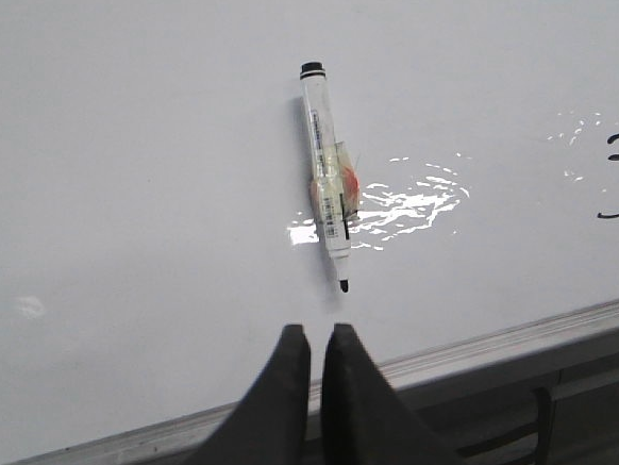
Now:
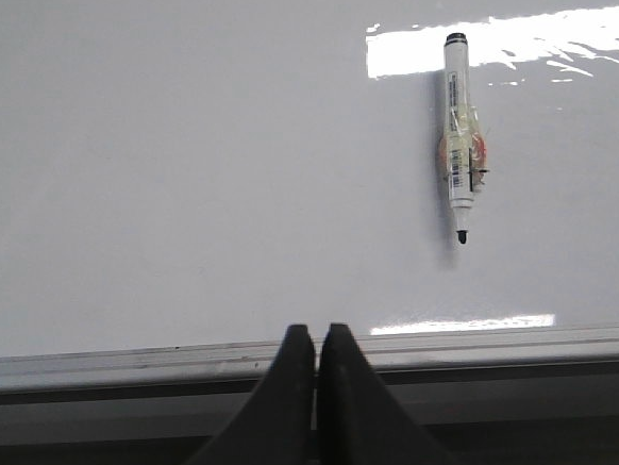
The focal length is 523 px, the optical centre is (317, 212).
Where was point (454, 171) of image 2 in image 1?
[328, 221]
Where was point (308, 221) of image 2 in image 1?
[186, 288]
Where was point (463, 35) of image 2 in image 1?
[319, 65]
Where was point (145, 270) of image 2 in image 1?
[12, 376]
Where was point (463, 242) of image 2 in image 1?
[345, 290]
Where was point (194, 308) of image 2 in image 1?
[77, 404]
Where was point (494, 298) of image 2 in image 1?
[380, 332]
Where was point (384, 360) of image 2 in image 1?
hidden
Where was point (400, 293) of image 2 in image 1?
hidden
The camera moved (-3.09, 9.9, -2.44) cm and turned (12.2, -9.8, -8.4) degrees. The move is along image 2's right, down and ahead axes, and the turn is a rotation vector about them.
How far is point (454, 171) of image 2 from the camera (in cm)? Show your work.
Same point in image 1: (328, 221)
Lens distortion: small
Corrected for the turn = (328, 221) rotated by (-12.2, 9.8, 8.4) degrees = (410, 344)
Disparity in y = 344 - 171 = 173 px
Pixels from centre = 344 - 212 = 132 px
Depth = (focal length * move down - pixels from centre * move ahead) / disparity = (523 * 9.9 - 132 * (-2.44)) / 173 = (5177.7 - (-322.08)) / 173 = 5499.78 / 173 = 31.8 cm
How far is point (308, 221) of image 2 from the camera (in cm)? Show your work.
Same point in image 1: (186, 288)
Lens distortion: small
Corrected for the turn = (186, 288) rotated by (-12.2, 9.8, 8.4) degrees = (256, 389)
Disparity in y = 389 - 221 = 168 px
Pixels from centre = 389 - 212 = 177 px
Depth = (focal length * move down - pixels from centre * move ahead) / disparity = (523 * 9.9 - 177 * (-2.44)) / 168 = (5177.7 - (-431.88)) / 168 = 5609.58 / 168 = 33.4 cm
